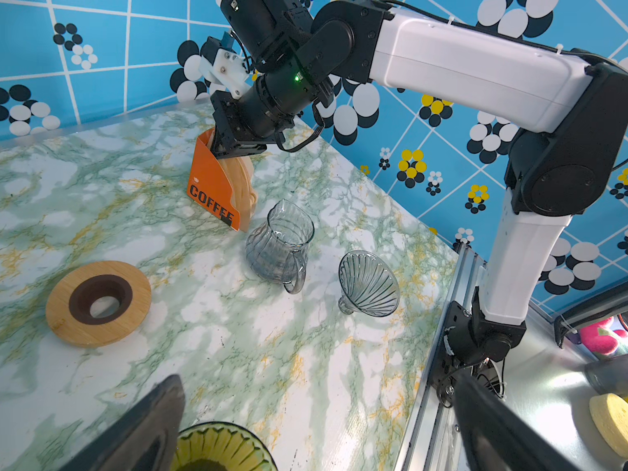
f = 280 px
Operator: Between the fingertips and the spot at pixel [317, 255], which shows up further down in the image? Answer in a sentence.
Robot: The fingertips are further down in the image.
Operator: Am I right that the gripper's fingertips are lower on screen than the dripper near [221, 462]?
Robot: No.
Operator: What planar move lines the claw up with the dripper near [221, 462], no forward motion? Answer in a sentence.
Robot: The in-plane displacement between the gripper axis and the dripper near [221, 462] amounts to 73 mm left and 161 mm down.
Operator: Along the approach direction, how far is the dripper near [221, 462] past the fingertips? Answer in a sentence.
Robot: Ignoring sideways offset, the dripper near [221, 462] is ahead of the fingertips along the gripper's axis by 55 mm.
